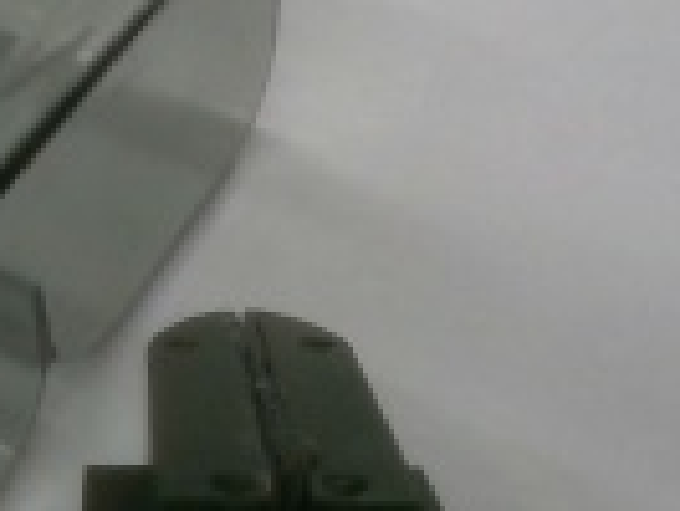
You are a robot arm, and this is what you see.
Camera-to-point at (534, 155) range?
21.2 centimeters
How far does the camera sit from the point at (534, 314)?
19.0 centimeters
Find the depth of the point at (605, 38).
23.1 centimeters
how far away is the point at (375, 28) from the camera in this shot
22.9 centimeters
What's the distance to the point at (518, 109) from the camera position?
21.8 centimeters
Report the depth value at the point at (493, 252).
19.7 centimeters
